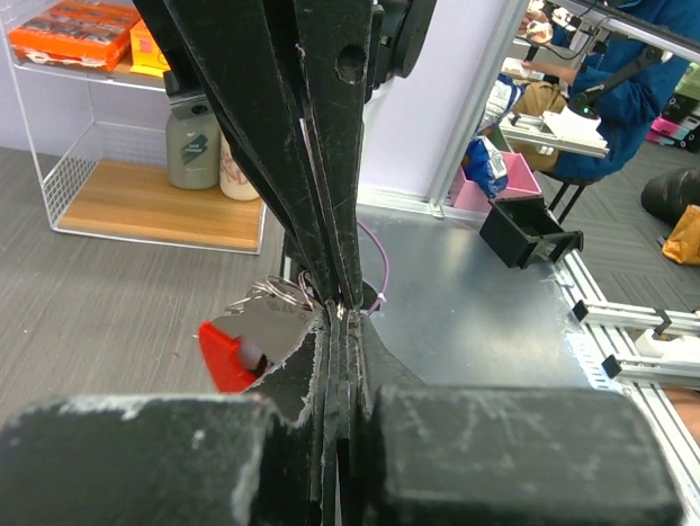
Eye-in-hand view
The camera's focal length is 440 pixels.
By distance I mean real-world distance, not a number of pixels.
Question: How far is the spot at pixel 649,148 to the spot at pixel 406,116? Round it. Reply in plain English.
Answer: Straight-line distance, the spot at pixel 649,148 to the spot at pixel 406,116: 430cm.

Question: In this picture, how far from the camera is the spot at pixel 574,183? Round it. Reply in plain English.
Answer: The range from the camera to the spot at pixel 574,183 is 146cm.

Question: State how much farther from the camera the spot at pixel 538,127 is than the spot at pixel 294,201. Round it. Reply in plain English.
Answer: The depth of the spot at pixel 538,127 exceeds that of the spot at pixel 294,201 by 122cm.

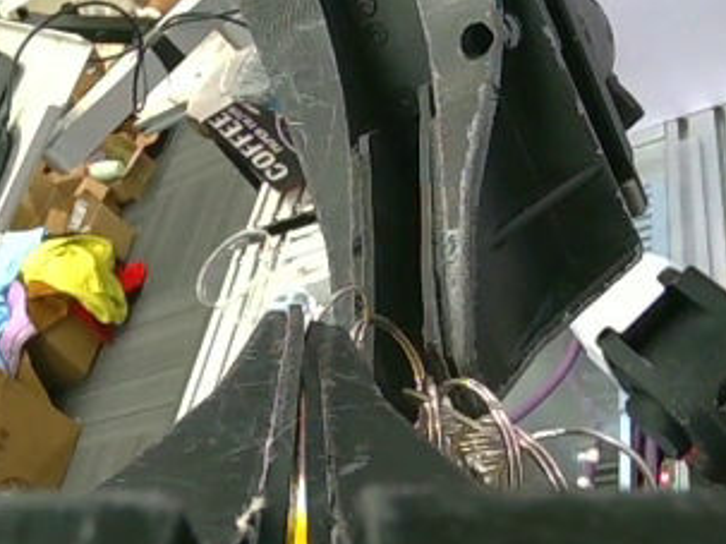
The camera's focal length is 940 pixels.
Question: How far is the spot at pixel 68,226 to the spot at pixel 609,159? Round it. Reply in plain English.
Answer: Straight-line distance, the spot at pixel 68,226 to the spot at pixel 609,159: 289cm.

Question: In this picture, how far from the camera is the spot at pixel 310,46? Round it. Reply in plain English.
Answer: The range from the camera to the spot at pixel 310,46 is 22cm.

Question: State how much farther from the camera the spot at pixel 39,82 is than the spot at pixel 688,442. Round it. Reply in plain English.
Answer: The depth of the spot at pixel 39,82 exceeds that of the spot at pixel 688,442 by 8cm.

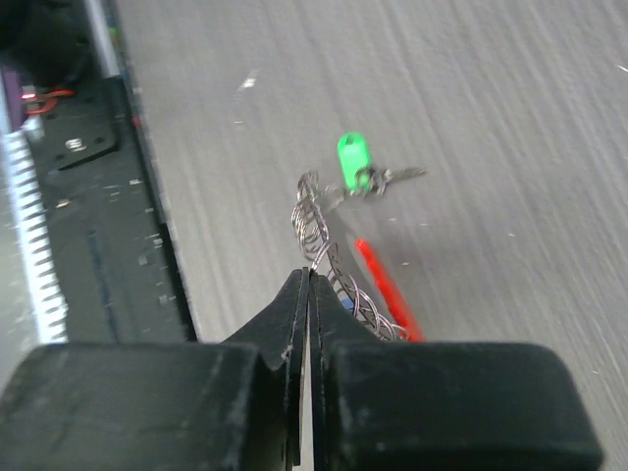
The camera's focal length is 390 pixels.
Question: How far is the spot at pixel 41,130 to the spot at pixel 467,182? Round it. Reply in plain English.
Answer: Straight-line distance, the spot at pixel 41,130 to the spot at pixel 467,182: 37cm.

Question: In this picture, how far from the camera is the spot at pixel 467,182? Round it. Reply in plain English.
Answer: The range from the camera to the spot at pixel 467,182 is 28cm.

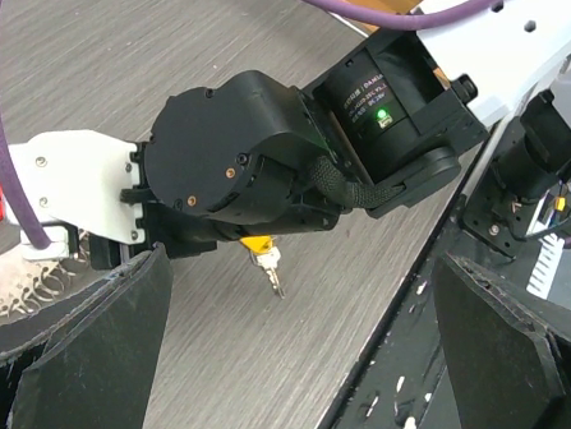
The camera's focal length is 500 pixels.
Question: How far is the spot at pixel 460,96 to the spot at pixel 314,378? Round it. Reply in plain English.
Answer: Straight-line distance, the spot at pixel 460,96 to the spot at pixel 314,378: 27cm.

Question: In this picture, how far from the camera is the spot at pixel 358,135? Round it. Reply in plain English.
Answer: The range from the camera to the spot at pixel 358,135 is 25cm.

